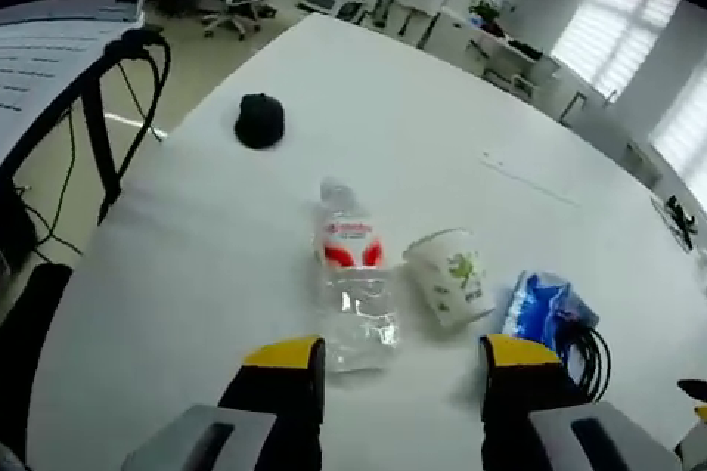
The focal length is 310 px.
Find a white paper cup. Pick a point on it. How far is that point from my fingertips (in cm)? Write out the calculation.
Where the fingertips would meet: pixel (395, 322), depth ≈ 12.4 cm
White paper cup: pixel (445, 266), depth ≈ 26.2 cm
Ahead = object depth − fingertip depth = 26.2 − 12.4 = 13.8 cm
Right of the fingertips ≈ 4.0 cm
Down from the fingertips ≈ 0.5 cm
Total distance = √(ahead² + right² + down²) = √(13.8² + 4.0² + 0.5²) = 14.4 cm
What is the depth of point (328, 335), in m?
0.229
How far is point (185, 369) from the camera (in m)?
0.157
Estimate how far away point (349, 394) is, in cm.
20.1
